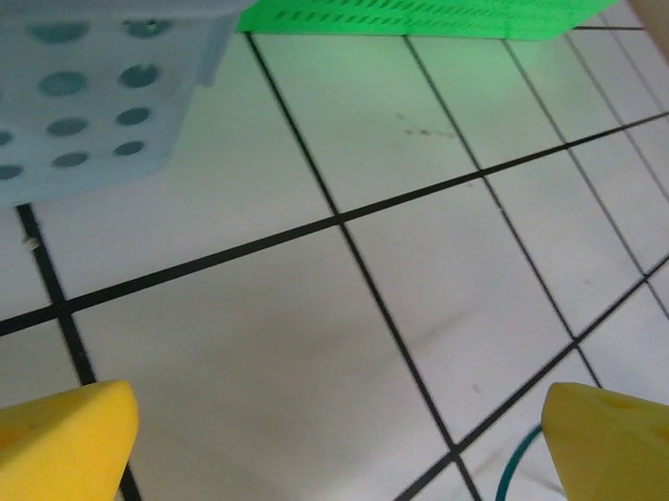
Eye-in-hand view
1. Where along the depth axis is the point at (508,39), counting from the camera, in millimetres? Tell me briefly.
It's about 290 mm away.
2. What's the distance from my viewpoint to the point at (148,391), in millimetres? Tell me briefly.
117 mm or so.
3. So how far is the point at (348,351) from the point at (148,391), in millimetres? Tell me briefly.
About 67 mm apart.
